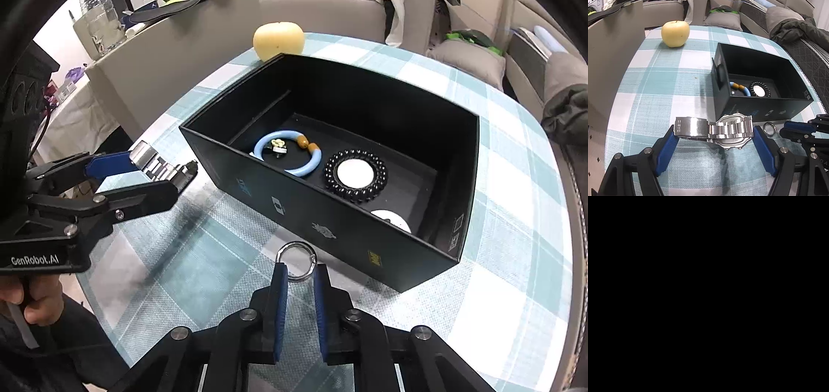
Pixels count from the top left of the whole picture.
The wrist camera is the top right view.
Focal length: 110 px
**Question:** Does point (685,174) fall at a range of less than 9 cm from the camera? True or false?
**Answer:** False

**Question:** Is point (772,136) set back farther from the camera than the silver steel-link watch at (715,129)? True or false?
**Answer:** True

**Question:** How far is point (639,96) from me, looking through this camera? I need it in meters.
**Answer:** 0.179 m

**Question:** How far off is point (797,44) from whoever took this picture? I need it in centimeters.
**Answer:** 54.6 cm

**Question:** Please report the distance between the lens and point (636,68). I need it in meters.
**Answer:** 0.217 m

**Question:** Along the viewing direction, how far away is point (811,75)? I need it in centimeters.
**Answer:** 48.3 cm

